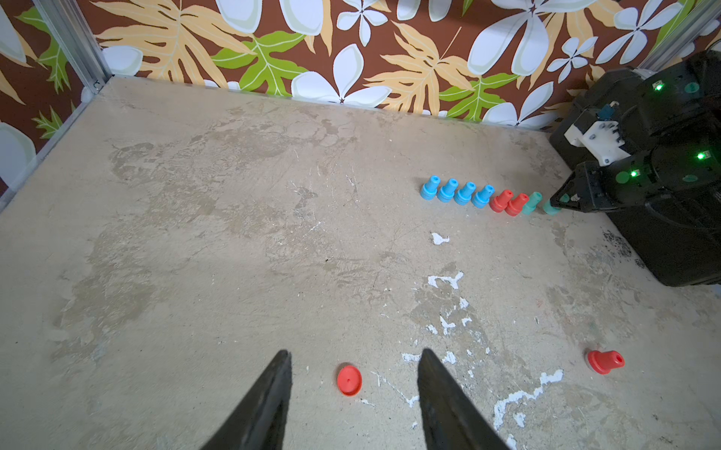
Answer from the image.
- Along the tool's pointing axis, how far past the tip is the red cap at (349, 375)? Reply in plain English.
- To be level with the red cap at (349, 375), the gripper must still advance 0.110 meters.
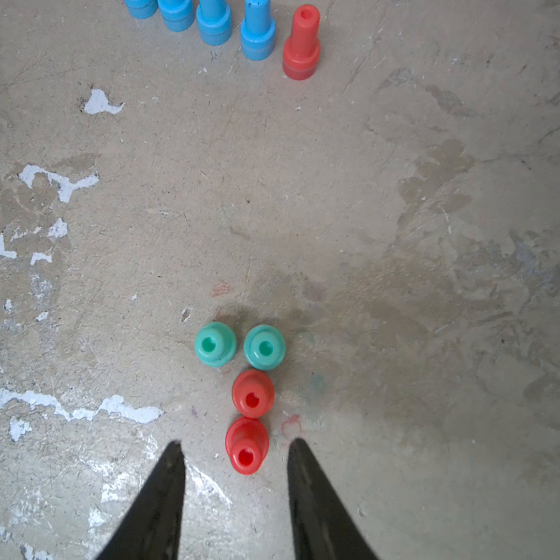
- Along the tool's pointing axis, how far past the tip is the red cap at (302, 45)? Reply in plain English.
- To be level with the red cap at (302, 45), the gripper must still advance 0.197 meters.
